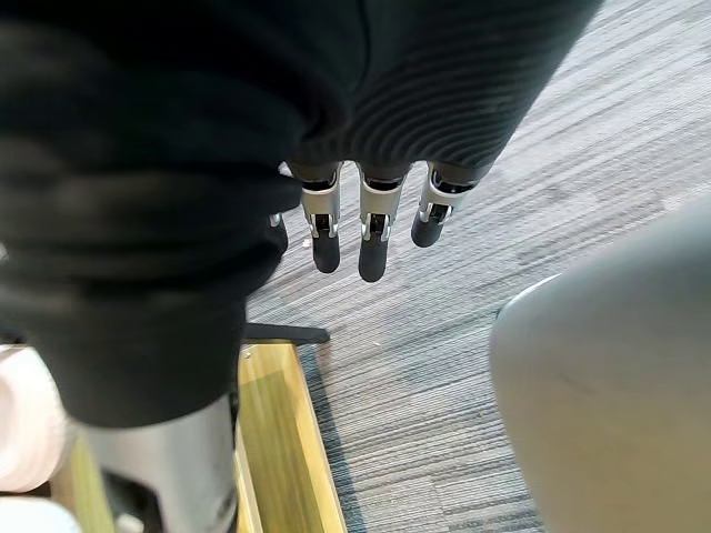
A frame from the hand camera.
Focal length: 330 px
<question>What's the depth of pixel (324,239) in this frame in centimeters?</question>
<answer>15.2</answer>
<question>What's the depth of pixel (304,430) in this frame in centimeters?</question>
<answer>52.1</answer>
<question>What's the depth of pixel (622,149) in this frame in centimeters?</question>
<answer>48.3</answer>
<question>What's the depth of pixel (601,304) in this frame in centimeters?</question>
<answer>12.3</answer>
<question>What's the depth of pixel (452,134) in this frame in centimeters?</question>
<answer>7.5</answer>
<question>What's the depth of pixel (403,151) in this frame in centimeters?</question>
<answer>7.9</answer>
